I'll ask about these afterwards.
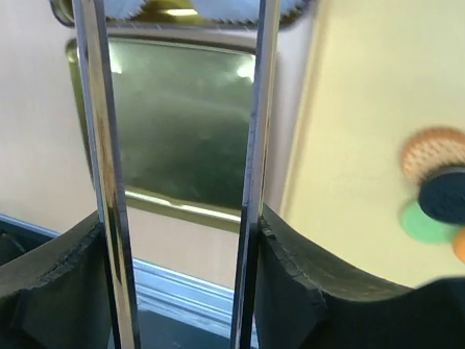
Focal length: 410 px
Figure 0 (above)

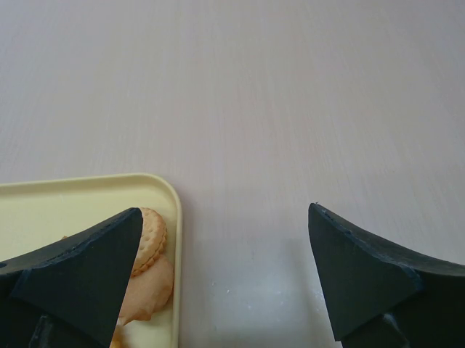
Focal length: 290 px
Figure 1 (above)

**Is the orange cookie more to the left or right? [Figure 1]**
Left.

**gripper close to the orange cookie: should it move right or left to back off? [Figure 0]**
Left.

